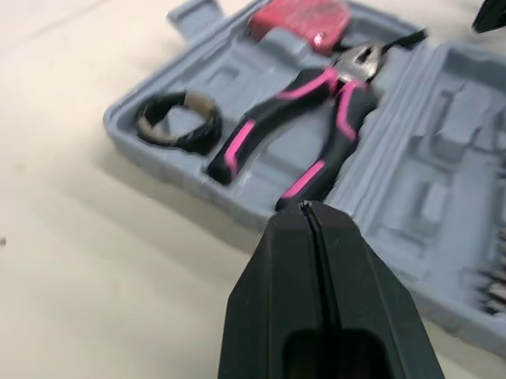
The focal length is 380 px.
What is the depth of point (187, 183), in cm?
17.0
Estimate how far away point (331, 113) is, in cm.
20.9
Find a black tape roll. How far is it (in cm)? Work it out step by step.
Location: (197, 141)
Edge pixels: (137, 110), (221, 128)
Span in pixels = sqrt((221 - 137)^2 + (128 - 110)^2) = 86 px
Real span: about 4.3 cm
Distance from the camera = focal length * real span / span in pixels = 380 * 4.3 / 86 = 19.0 cm
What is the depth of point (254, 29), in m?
0.254
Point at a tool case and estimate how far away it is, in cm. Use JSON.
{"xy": [432, 188], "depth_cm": 17.7}
